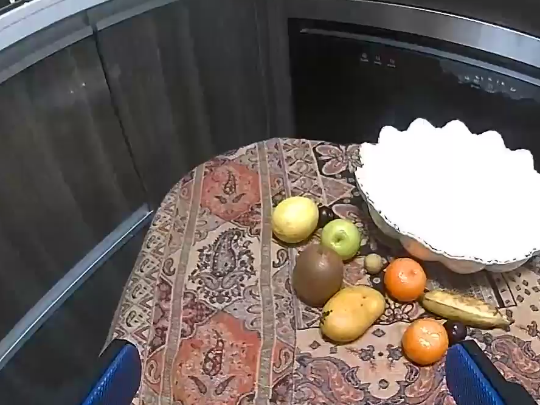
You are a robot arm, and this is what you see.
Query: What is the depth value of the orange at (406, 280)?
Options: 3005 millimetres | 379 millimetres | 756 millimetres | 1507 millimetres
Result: 379 millimetres
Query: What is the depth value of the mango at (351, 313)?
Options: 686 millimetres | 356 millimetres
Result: 356 millimetres
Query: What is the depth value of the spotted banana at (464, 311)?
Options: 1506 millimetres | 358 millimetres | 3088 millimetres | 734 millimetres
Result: 358 millimetres
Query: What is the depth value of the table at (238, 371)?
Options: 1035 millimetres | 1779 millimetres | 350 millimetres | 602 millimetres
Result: 350 millimetres
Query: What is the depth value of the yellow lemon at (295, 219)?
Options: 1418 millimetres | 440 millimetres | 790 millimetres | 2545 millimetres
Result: 440 millimetres
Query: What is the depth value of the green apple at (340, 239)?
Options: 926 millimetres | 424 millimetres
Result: 424 millimetres
